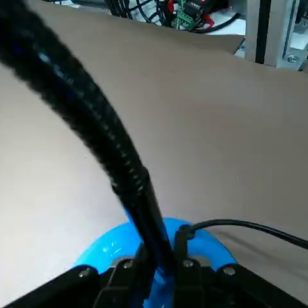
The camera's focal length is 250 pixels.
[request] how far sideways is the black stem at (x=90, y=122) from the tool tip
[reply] left: 0.011 m
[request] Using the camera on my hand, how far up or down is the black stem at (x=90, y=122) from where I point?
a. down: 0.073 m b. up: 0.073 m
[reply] b.
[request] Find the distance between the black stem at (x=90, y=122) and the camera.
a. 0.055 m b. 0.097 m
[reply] a.
